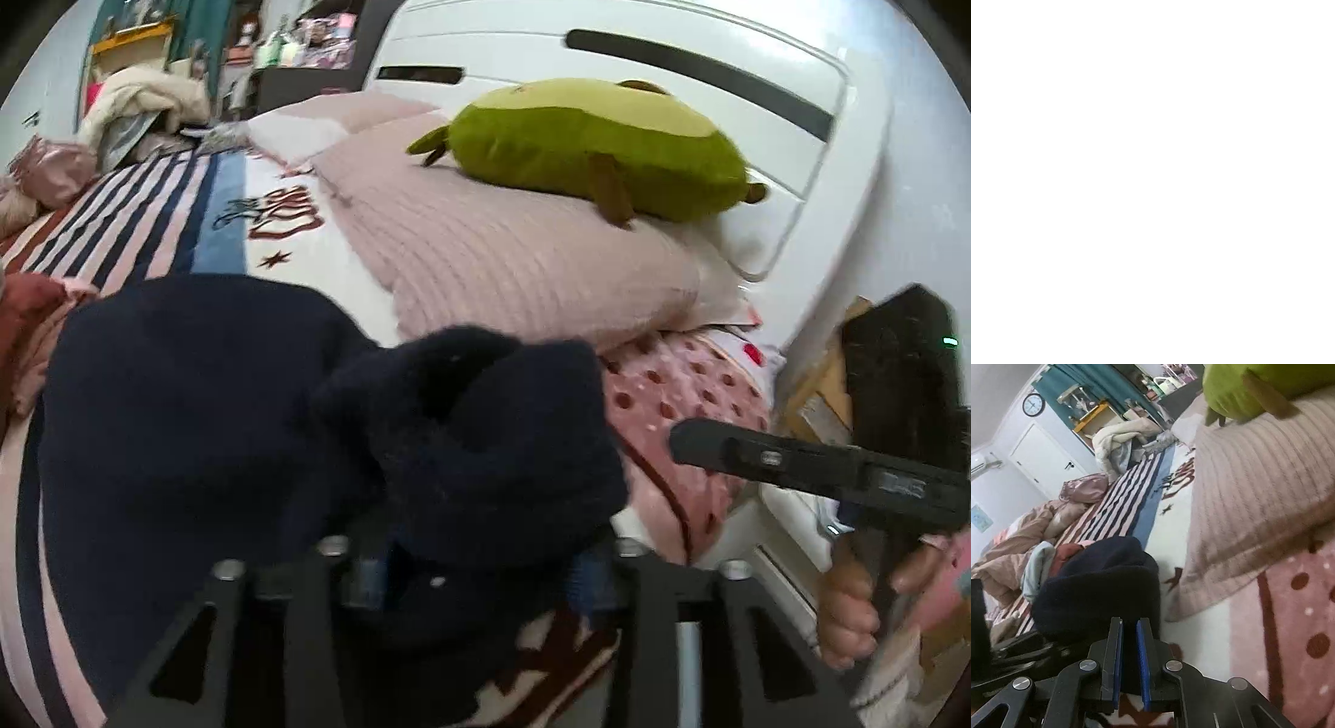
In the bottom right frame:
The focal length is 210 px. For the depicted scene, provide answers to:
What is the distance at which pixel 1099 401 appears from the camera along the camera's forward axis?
2374 mm

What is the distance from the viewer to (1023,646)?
0.169m

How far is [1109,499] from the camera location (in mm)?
1086

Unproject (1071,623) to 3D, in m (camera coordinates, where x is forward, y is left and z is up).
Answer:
(0.153, 0.064, -0.061)

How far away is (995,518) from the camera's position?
2529 mm

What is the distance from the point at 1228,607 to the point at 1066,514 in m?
1.199

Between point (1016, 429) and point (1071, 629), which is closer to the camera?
point (1071, 629)

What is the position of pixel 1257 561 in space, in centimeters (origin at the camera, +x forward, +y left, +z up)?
(18.9, -10.1, -1.2)

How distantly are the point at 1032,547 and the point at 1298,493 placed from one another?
1147 mm

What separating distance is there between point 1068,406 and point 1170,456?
2513 mm

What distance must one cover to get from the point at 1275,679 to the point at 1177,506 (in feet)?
1.273

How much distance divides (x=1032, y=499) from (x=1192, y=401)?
10.407 feet

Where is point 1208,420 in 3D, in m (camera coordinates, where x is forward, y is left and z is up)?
(0.401, -0.130, 0.277)

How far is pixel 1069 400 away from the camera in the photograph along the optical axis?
231.5 centimetres

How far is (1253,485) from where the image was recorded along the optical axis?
0.574 ft

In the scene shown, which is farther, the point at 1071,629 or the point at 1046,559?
the point at 1046,559

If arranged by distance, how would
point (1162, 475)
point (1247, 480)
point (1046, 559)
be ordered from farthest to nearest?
point (1162, 475) > point (1046, 559) > point (1247, 480)

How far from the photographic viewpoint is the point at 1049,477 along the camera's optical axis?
10.912 ft

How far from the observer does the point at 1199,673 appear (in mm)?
70

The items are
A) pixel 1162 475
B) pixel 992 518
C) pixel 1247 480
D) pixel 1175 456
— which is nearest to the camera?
pixel 1247 480

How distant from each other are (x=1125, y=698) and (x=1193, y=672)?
16.0cm

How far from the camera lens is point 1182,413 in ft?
4.055
